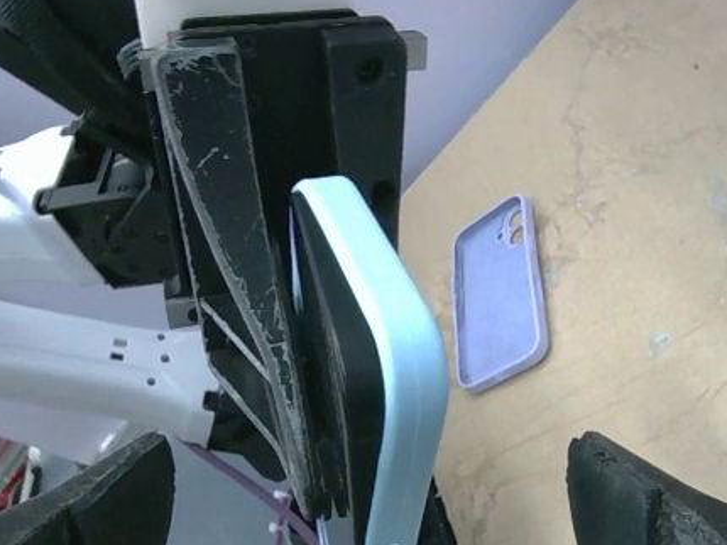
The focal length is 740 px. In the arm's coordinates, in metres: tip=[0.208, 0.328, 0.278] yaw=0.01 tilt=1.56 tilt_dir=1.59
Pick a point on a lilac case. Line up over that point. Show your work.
Lilac case: pixel (501, 329)
Where the gripper would land: (371, 445)
Error right in the image ≈ -0.140 m, after correcting for the viewing angle (in raw pixels, the point is right of the landing spot)
Error up in the image ≈ 0.266 m
Image right, in the arm's axes = (cos(yaw), sin(yaw)) = (cos(0.01), sin(0.01)) = (1.000, 0.010)
Image up, in the arm's axes = (-sin(yaw), cos(yaw)) = (-0.010, 1.000)
Move = error right × image right + error up × image up = -0.140 × (1.000, 0.010) + 0.266 × (-0.010, 1.000) = (-0.143, 0.265) m
Target = tip + move = (0.208, 0.328) + (-0.143, 0.265) = (0.065, 0.593) m
Distance to move = √((-0.143)² + 0.265²) = 0.301 m
Lined up to begin with (within 0.02 m)? 0.301 ≥ 0.02, so no
